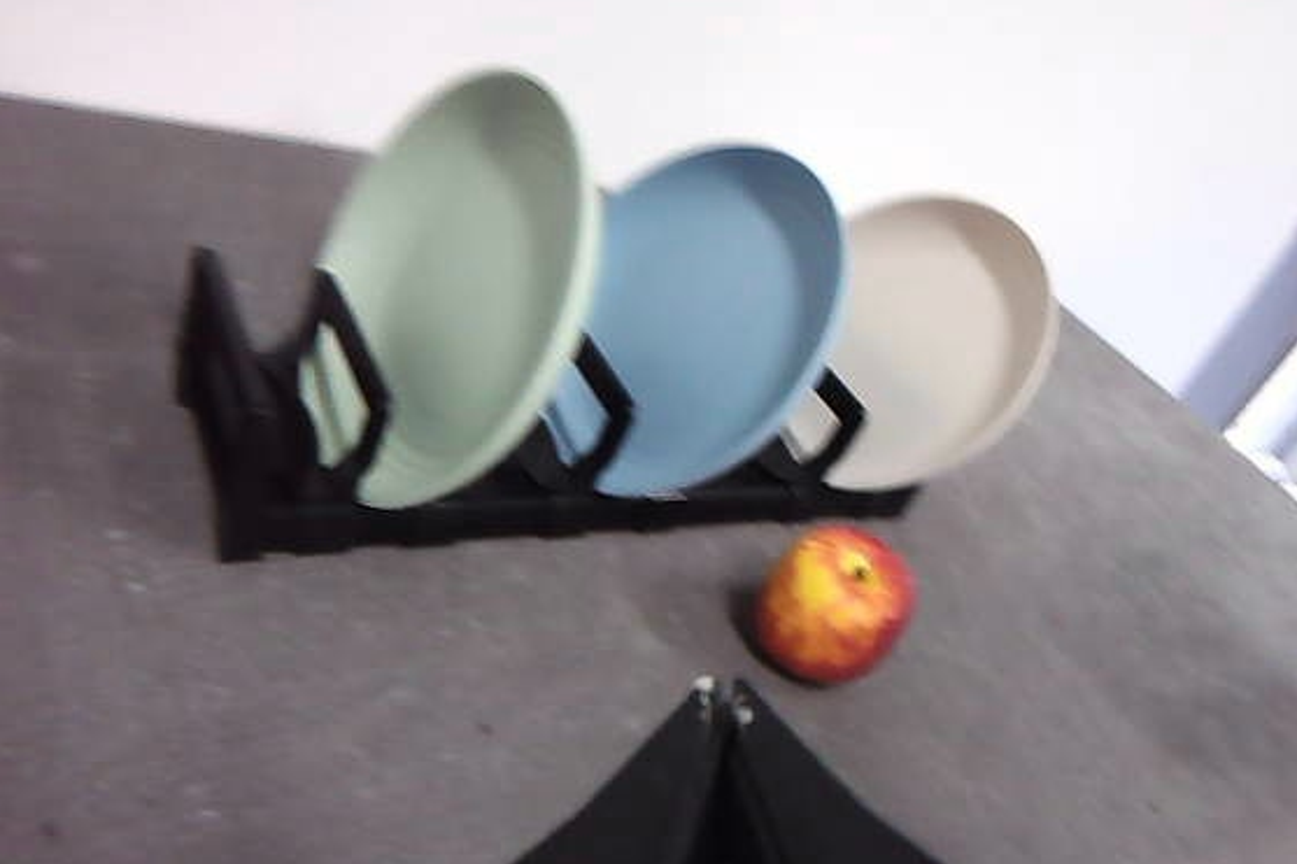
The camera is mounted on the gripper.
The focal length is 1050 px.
[request] Of the apple and the table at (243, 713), which one is farther from the camera? Reply in plain English.
[reply] The apple is more distant.
[request] Is the width of the apple above 30 mm? Return a boolean.
[reply] True
[request] At what distance from the camera does the plate rack appear? Reply in plain English.
[reply] Approximately 408 mm.
